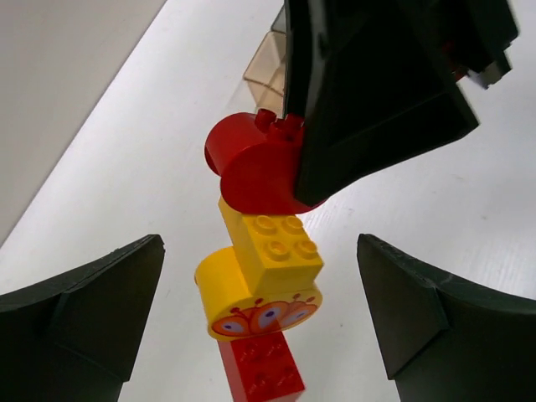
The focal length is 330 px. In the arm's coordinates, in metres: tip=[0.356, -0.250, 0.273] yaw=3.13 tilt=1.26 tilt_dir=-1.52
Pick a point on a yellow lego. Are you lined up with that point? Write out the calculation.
Yellow lego: at (278, 257)
Going straight down, the gripper lands at: (257, 241)
Gap right in the image ≈ 0.010 m
Gap up in the image ≈ -0.009 m
Image right, in the arm's axes = (cos(yaw), sin(yaw)) = (cos(3.13), sin(3.13)) = (-1.000, 0.012)
Image up, in the arm's axes = (-sin(yaw), cos(yaw)) = (-0.012, -1.000)
Move = gap right · image right + gap up · image up = 0.010 · (-1.000, 0.012) + (-0.009) · (-0.012, -1.000) = (-0.010, 0.009) m
Target = tip + move = (0.356, -0.250) + (-0.010, 0.009) = (0.346, -0.241) m
Distance to move = √((-0.010)² + 0.009²) = 0.013 m
Lined up (within 0.02 m)? 0.013 < 0.02, so yes
